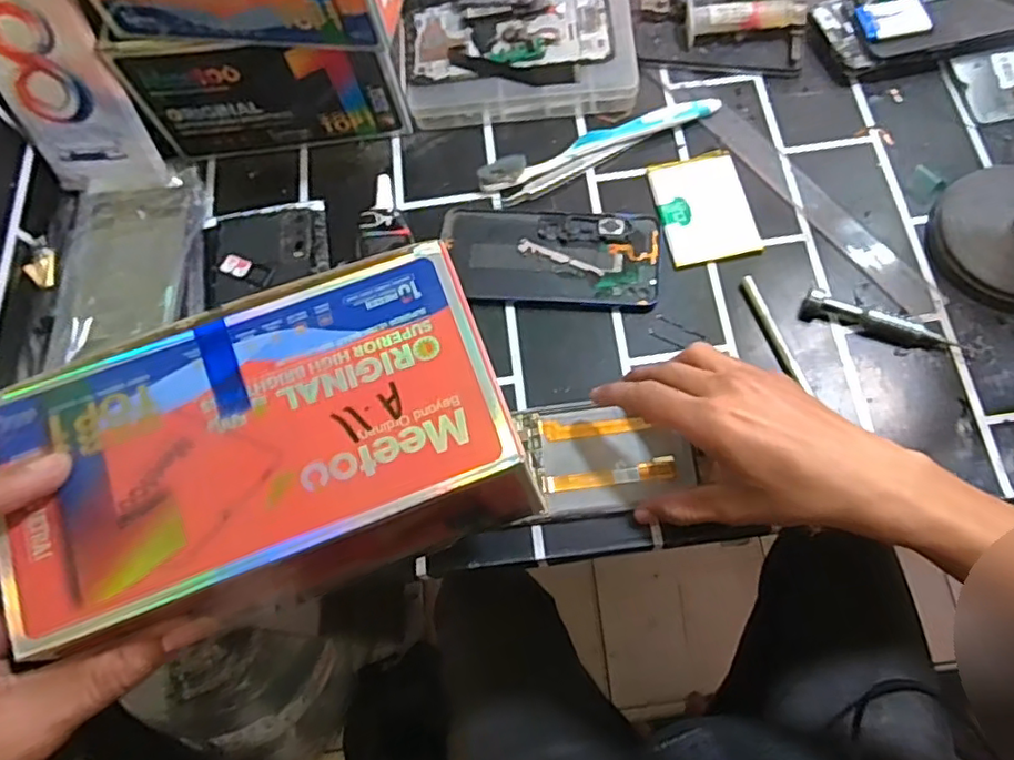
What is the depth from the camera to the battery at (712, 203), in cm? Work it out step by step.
Opposite edges: (690, 159), (719, 260)
Actual size across the line of sight ≈ 7.4 cm
Apparent size = √((719 - 690)² + (260 - 159)²) = 105 px
Focal length ≈ 670 px
Depth = focal length · actual size / apparent size = 670 · 7.4 / 105 = 47.2 cm
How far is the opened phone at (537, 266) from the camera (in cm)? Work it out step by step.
Opposite edges: (440, 237), (660, 250)
Actual size across the line of sight ≈ 15.2 cm
Apparent size = √((660 - 440)² + (250 - 237)²) = 220 px
Depth = focal length · actual size / apparent size = 670 · 15.2 / 220 = 46.3 cm
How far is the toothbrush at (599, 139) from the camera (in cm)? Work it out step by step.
Opposite edges: (479, 184), (720, 108)
Actual size across the line of sight ≈ 18.4 cm
Apparent size = √((720 - 479)² + (184 - 108)²) = 253 px
Depth = focal length · actual size / apparent size = 670 · 18.4 / 253 = 48.7 cm
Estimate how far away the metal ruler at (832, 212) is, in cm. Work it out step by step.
Opposite edges: (711, 115), (934, 311)
Actual size across the line of sight ≈ 21.0 cm
Apparent size = √((934 - 711)² + (311 - 115)²) = 297 px
Depth = focal length · actual size / apparent size = 670 · 21.0 / 297 = 47.4 cm
